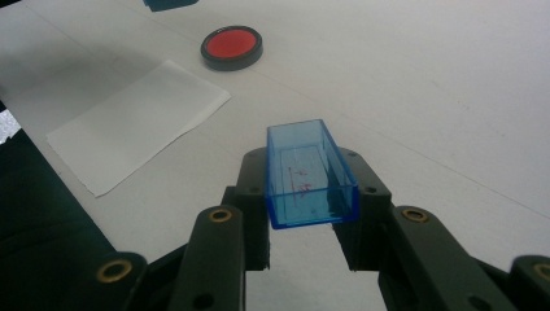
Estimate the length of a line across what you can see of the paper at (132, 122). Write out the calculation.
Real span ~ 14.2 cm
Endpoints: (72, 167), (195, 77)
Span in pixels = sqrt((195 - 72)**2 + (167 - 77)**2) = 152 px
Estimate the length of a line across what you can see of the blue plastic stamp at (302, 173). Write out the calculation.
Real span ~ 2.5 cm
Endpoints: (267, 177), (348, 168)
Span in pixels = sqrt((348 - 267)**2 + (177 - 168)**2) = 81 px
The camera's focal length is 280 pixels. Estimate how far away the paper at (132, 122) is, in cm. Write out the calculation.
Distance from the camera = focal length * real span / span in pixels = 280 * 14.2 / 152 = 26.2 cm
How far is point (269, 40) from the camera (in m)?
0.327
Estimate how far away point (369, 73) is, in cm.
27.9
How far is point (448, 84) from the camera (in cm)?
25.9
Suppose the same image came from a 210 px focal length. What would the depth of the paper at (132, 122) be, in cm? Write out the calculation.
Distance from the camera = focal length * real span / span in pixels = 210 * 14.2 / 152 = 19.6 cm
